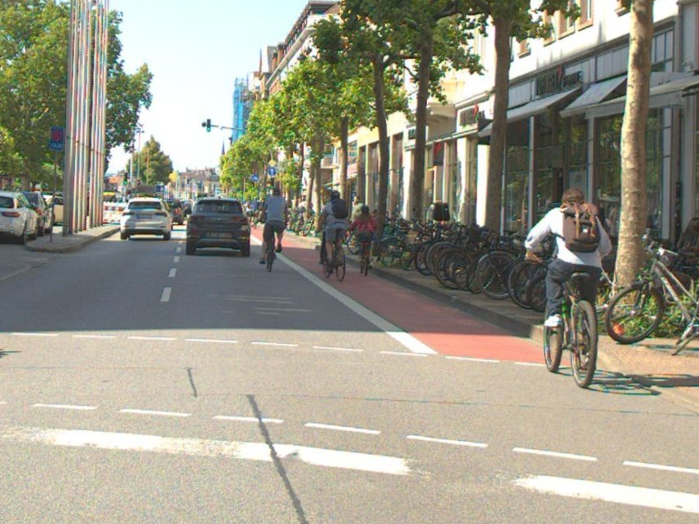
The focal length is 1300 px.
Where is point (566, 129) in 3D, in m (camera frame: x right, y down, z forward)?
(5.79, -3.41, 35.53)

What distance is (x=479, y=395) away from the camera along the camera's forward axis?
10.8 meters

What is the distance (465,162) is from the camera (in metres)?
48.0

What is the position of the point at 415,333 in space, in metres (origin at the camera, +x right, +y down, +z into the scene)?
(0.78, 0.81, 15.81)

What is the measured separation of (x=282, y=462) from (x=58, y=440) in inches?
59.5

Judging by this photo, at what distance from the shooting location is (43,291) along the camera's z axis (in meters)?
21.3

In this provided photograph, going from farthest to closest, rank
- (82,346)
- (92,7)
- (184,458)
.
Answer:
(92,7)
(82,346)
(184,458)

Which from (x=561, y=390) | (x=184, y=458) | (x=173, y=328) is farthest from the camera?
(x=173, y=328)

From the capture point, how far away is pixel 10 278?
24.2 meters

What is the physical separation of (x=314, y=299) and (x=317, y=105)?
95.4 feet

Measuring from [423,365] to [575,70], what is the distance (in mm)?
23381

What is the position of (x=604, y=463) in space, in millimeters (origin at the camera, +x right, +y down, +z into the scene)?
(1539, 1160, 8217)

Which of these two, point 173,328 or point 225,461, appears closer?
point 225,461

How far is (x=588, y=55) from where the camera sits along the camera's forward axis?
3394cm

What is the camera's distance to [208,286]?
22.8 metres

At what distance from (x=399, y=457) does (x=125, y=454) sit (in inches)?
63.9

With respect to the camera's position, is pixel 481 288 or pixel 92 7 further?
pixel 92 7

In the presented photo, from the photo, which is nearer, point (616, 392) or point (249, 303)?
point (616, 392)

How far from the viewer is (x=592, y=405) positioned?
35.4 feet

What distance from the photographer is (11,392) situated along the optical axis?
1005 centimetres

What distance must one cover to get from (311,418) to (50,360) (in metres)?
3.93

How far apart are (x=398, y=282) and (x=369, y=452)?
18270 millimetres

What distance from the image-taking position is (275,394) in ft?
33.4
